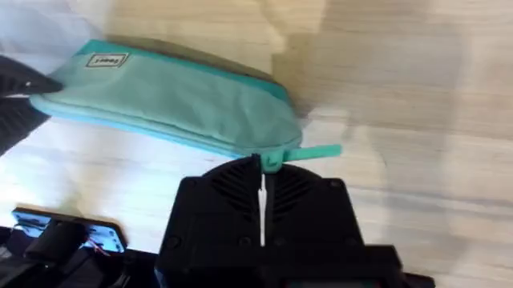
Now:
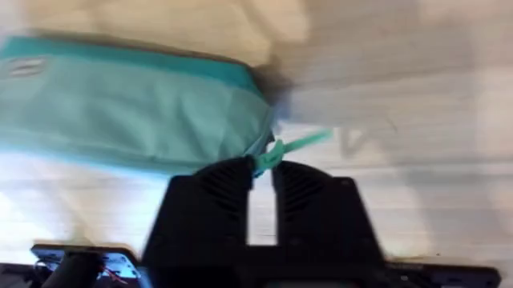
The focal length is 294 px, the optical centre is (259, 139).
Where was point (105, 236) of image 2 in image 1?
[97, 209]
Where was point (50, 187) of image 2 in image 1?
[58, 157]
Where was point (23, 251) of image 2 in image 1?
[4, 214]
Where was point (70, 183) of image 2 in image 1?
[81, 157]
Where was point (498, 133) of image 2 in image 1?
[458, 179]
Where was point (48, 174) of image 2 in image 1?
[60, 146]
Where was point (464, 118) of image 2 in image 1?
[437, 165]
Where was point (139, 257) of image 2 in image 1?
[126, 233]
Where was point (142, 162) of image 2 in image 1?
moved
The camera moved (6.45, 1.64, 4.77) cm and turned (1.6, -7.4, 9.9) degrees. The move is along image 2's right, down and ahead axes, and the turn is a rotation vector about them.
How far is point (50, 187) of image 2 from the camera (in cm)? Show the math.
Match in image 1: (58, 157)
Lens distortion: small
Without the rotation = (58, 157) rotated by (-1.6, 7.4, -9.9) degrees = (115, 192)
Disparity in x = 115 - 50 = 65 px
Pixels from centre = 115 - 259 = -144 px
Depth = (focal length × move right - pixels from centre × move ahead) / disparity = (294 × 6.45 - (-144) × 4.77) / 65 = (1896.3 - (-686.88)) / 65 = 2583.18 / 65 = 39.7 cm
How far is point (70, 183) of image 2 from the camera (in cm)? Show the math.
Match in image 1: (81, 157)
Lens distortion: small
Without the rotation = (81, 157) rotated by (-1.6, 7.4, -9.9) degrees = (135, 189)
Disparity in x = 135 - 70 = 65 px
Pixels from centre = 135 - 259 = -124 px
Depth = (focal length × move right - pixels from centre × move ahead) / disparity = (294 × 6.45 - (-124) × 4.77) / 65 = (1896.3 - (-591.48)) / 65 = 2487.78 / 65 = 38.3 cm
